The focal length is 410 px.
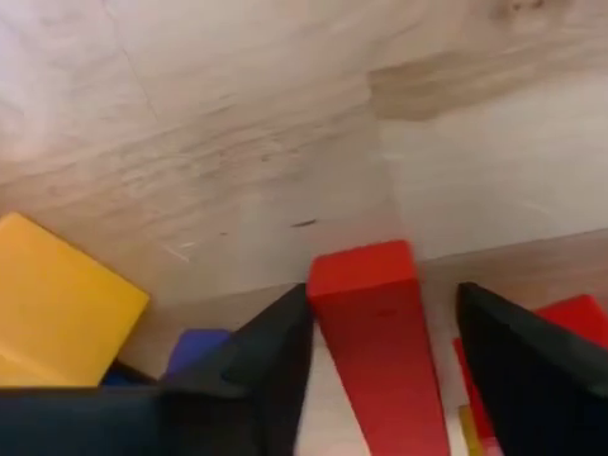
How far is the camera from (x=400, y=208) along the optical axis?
0.092m

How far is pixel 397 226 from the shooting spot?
0.310 ft

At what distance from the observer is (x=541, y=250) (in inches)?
3.68

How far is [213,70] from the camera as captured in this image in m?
0.081

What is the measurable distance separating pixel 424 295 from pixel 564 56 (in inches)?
2.44

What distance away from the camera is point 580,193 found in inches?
3.34

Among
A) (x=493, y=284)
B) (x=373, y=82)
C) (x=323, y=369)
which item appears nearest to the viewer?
(x=373, y=82)

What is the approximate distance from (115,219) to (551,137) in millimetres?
100

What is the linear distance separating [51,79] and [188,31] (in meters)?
0.031

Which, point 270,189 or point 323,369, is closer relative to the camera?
point 270,189

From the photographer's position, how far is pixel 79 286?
3.97 inches

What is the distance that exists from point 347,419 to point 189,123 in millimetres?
108

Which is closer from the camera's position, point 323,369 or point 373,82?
point 373,82

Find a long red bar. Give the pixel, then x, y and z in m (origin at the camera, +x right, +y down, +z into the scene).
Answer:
(371,332), at (0.016, 0.025, 0.096)

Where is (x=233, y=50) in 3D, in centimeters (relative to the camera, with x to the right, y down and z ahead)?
(-1.3, -3.3, 7.9)

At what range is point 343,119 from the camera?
83mm

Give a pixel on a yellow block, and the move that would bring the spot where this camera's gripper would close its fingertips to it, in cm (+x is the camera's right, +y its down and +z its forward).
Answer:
(23, 304), offset (-7.9, -0.4, -1.7)

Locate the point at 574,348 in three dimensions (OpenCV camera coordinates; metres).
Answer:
(0.045, 0.020, 0.063)

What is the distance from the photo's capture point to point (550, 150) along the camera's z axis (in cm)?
8.0
